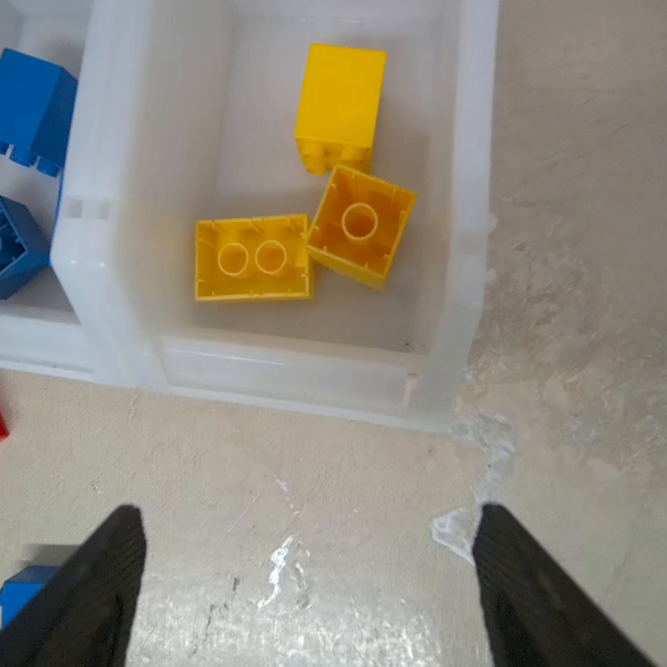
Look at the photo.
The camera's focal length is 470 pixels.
Q1. With scissors working up from the picture's bottom, which of the yellow lego at pixel (x=342, y=76) or the blue brick at pixel (x=0, y=244) do they reach first?
A1. The blue brick.

Q2. If the image were rotated 180 degrees, which side of the yellow lego at pixel (x=342, y=76) would the blue brick at pixel (x=0, y=244) be on, right or left?
A2. Right.

Q3. Someone meant to say 'the left one' of the yellow lego at pixel (x=342, y=76) and the blue brick at pixel (x=0, y=244), as the camera sees them, but said 'the right one' by mistake. Which did they intend, the yellow lego at pixel (x=342, y=76) or the blue brick at pixel (x=0, y=244)?
A3. The blue brick.

